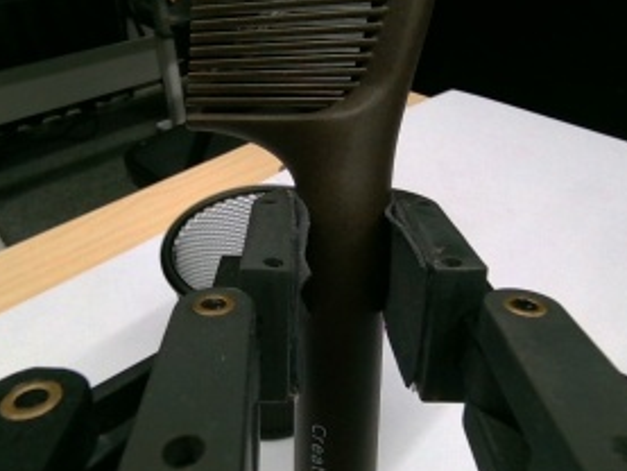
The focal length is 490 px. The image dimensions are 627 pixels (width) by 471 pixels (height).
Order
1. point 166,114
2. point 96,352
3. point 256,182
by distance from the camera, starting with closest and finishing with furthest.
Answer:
point 96,352 < point 256,182 < point 166,114

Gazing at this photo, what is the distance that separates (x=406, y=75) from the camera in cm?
9.4

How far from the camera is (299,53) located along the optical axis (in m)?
0.10

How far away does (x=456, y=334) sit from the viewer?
0.08 metres

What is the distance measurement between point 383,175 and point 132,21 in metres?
1.89

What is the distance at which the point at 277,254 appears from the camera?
0.08 meters

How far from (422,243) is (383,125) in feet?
0.08

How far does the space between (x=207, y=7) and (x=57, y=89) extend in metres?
1.64

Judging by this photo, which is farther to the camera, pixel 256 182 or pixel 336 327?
pixel 256 182

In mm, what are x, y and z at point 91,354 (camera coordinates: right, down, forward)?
(-133, 71, 292)

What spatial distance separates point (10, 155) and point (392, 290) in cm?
201.9

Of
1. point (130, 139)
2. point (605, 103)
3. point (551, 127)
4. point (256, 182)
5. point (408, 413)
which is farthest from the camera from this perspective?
point (130, 139)

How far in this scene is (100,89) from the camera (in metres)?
1.60

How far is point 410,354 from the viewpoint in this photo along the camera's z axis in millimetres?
86

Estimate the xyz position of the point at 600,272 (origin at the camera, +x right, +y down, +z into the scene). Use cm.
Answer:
(20.7, 2.7, 35.4)

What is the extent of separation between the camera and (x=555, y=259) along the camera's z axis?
36.5 centimetres

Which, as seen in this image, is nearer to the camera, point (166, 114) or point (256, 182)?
point (256, 182)

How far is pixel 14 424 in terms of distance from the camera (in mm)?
55

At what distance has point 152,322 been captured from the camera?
1.022ft

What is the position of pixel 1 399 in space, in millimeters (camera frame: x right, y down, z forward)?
(-38, 20, 58)

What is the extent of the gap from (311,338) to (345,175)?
3.4 centimetres

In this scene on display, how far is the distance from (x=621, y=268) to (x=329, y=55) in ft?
1.15

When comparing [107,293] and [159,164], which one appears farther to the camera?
[159,164]
